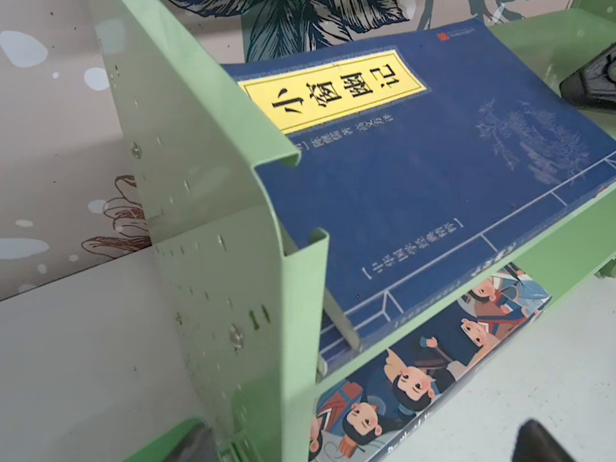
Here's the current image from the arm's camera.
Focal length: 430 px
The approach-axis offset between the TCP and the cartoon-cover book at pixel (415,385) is 13.7 centimetres.
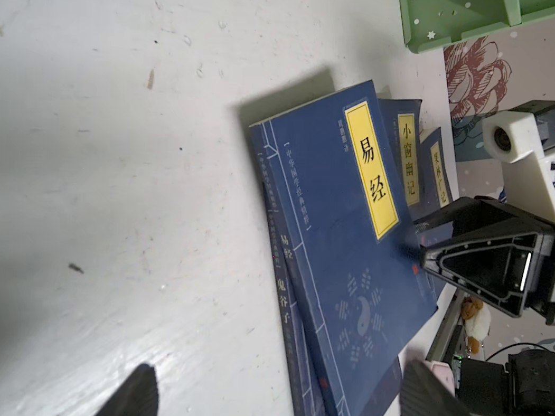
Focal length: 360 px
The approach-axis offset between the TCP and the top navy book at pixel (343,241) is 12.4 centimetres.
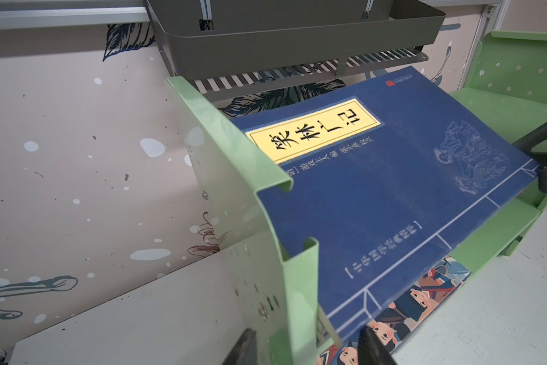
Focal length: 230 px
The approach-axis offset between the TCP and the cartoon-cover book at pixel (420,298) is 12.6 centimetres.
